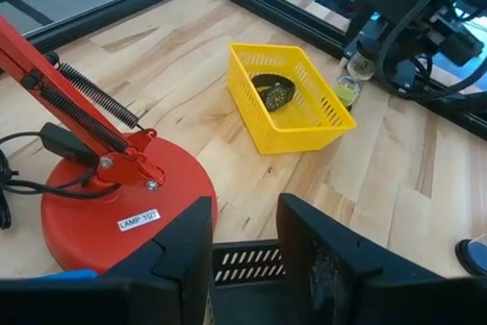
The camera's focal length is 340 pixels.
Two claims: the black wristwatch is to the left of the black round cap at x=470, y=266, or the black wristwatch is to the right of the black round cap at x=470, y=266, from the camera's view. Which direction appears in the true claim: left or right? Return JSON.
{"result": "left"}
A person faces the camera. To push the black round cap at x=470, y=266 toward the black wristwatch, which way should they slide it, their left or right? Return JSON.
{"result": "right"}
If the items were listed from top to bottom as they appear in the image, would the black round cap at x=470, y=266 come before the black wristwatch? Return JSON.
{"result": "no"}
